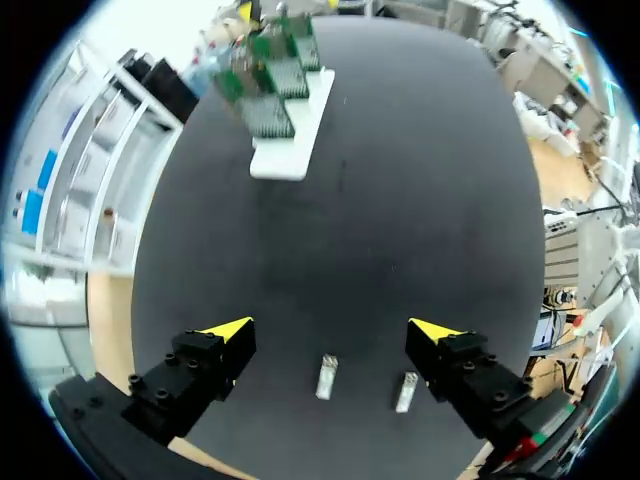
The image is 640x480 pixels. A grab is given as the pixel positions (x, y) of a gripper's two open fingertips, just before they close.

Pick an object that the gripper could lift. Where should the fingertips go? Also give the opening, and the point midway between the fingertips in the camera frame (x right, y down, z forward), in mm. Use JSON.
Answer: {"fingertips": [[310, 373], [343, 381]], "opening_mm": 39, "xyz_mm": [-3, 152, 205]}

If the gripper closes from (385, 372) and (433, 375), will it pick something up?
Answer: No

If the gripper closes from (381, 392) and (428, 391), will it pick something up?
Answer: Yes

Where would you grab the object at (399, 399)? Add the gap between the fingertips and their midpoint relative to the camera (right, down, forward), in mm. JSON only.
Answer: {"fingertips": [[390, 392], [420, 392]], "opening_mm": 39, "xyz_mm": [88, 174, 190]}

